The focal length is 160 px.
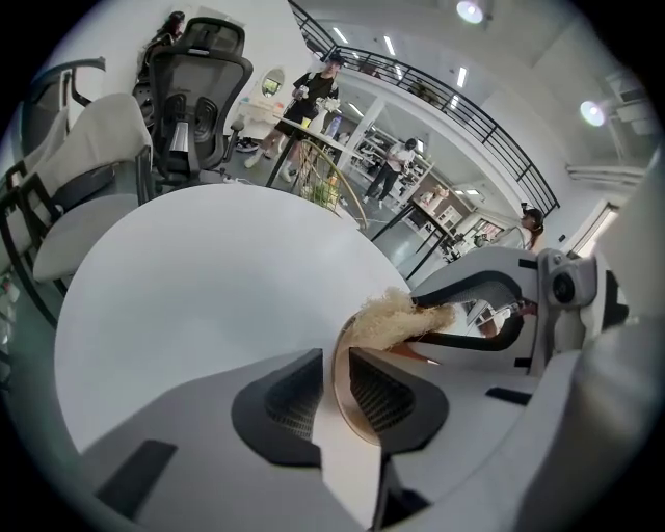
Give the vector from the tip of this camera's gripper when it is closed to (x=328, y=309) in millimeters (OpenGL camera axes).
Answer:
(-15, 3, -76)

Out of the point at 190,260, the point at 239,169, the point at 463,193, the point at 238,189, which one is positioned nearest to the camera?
the point at 190,260

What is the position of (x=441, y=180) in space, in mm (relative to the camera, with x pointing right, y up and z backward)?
(3113, 2579, -3714)

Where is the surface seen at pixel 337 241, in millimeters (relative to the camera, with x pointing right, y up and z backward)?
(5, 48, -280)

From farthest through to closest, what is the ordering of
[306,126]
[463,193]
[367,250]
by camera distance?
[463,193]
[306,126]
[367,250]

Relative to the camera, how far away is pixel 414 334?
10.3 cm

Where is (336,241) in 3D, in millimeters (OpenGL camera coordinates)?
(3, 48, -279)

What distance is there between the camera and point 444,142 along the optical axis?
2.679 metres

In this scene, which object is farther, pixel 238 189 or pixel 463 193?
pixel 463 193

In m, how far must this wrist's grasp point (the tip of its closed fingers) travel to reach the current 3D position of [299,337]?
0.058

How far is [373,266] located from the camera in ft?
0.965

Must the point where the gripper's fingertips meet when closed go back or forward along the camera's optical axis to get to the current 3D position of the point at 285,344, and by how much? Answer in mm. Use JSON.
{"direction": "forward", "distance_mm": 25}

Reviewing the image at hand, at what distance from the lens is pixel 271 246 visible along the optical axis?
0.196 metres

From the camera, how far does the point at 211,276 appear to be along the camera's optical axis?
132 millimetres

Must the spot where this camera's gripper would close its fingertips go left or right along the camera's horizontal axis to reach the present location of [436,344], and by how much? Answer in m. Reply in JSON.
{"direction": "right", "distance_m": 0.069}

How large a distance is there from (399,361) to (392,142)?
473.5cm

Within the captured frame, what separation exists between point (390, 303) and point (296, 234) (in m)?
0.182

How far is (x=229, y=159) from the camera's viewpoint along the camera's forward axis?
86.2cm

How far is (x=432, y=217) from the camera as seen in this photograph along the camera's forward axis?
1.397m

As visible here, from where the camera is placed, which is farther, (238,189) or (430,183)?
(430,183)

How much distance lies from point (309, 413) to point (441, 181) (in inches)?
215.81

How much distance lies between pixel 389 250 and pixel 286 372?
88.86 inches

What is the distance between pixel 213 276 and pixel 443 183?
5462 millimetres

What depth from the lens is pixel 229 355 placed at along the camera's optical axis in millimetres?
104

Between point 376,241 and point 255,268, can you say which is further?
point 376,241

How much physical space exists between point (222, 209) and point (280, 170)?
213.8 centimetres

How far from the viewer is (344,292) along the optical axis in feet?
0.707
